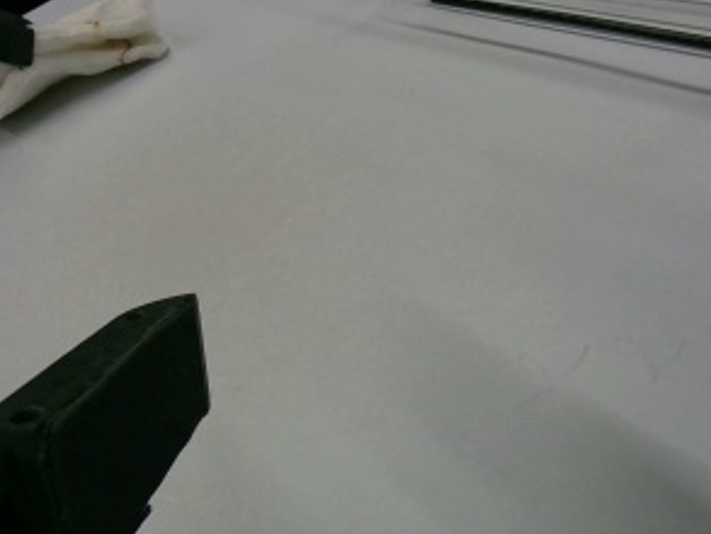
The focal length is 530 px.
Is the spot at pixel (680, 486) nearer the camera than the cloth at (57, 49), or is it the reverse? The spot at pixel (680, 486).
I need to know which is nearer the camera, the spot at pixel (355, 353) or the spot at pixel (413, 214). The spot at pixel (355, 353).
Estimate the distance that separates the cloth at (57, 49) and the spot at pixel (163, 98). 3.8 inches.
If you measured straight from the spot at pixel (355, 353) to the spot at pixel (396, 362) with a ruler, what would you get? 0.6 inches.
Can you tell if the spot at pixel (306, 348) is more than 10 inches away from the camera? No.
